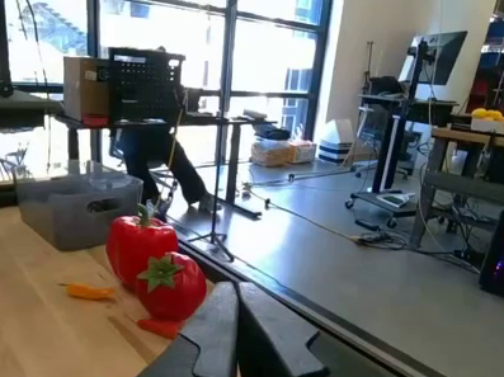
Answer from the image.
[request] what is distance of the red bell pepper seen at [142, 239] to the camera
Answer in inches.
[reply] 17.7
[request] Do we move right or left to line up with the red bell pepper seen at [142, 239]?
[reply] left
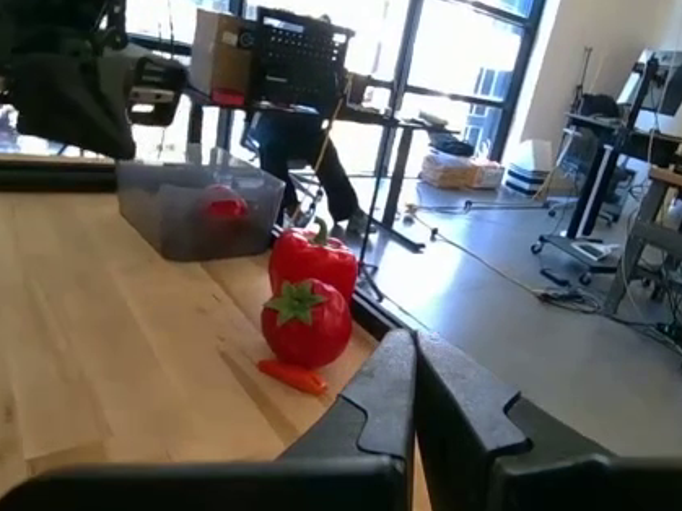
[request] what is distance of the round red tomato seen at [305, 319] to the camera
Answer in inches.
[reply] 15.1
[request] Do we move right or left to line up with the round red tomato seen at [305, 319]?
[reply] left
